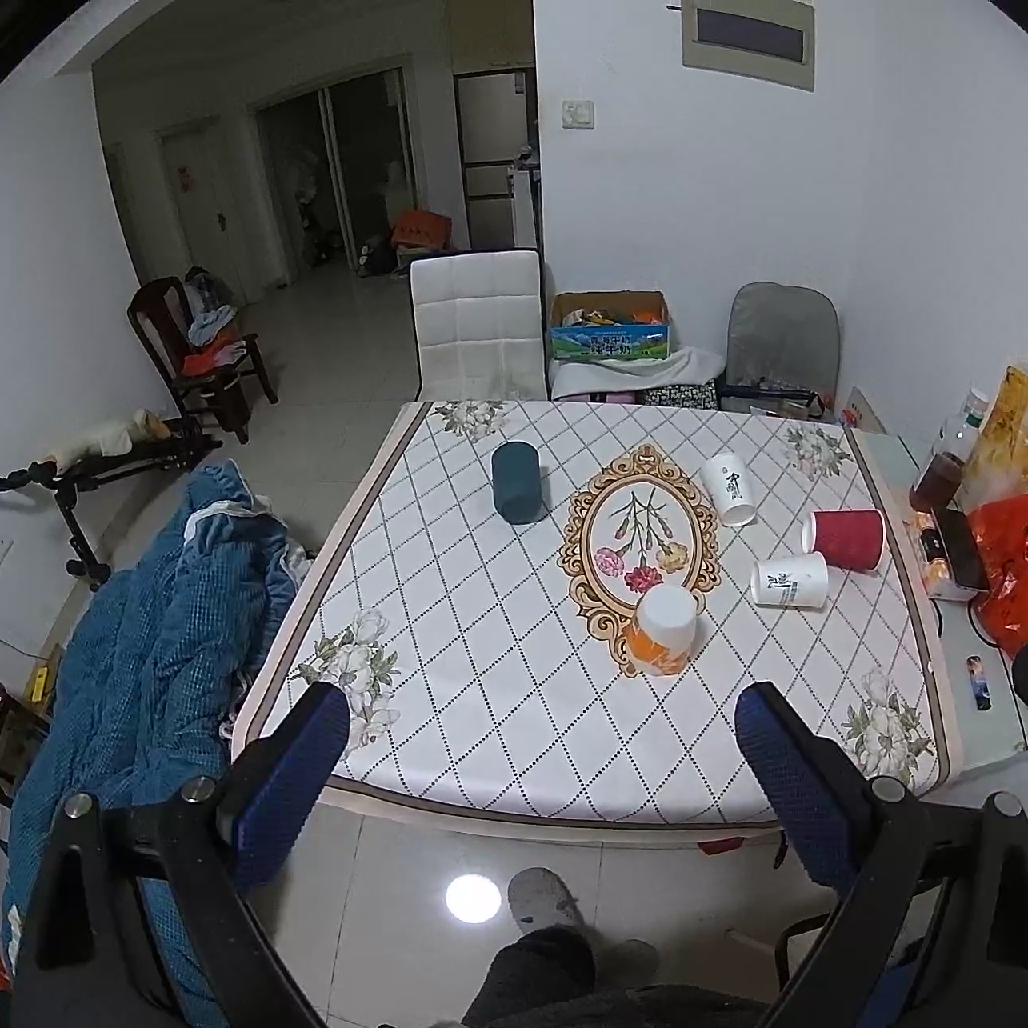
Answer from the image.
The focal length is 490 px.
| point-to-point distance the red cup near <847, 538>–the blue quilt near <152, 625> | 146cm. |
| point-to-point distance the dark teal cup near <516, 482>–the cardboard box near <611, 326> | 86cm. |
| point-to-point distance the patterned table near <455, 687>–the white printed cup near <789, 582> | 42cm. |
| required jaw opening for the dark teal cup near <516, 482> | 7cm. |
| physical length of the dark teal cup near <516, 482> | 12cm. |
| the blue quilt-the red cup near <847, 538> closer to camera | The red cup. |
